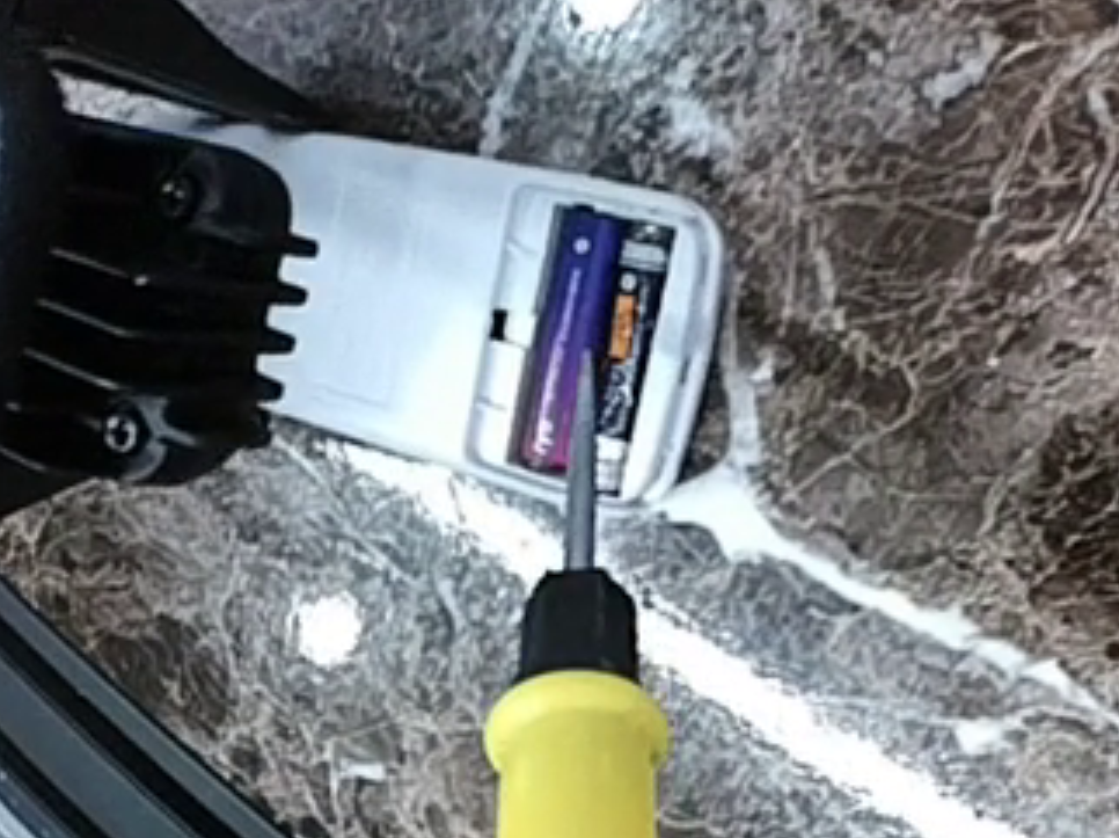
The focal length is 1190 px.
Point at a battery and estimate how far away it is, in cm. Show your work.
Position in the image: (585, 252)
Edges: (540, 471), (596, 213)
Apparent span = √((596 − 540)² + (471 − 213)²) = 264 px
Physical span ≈ 4.4 cm
Distance from the camera = focal length × physical span ÷ apparent span = 1190 × 4.4 ÷ 264 = 19.8 cm
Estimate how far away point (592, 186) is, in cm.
19.3
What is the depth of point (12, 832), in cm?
28.4
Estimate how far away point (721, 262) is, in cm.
19.3
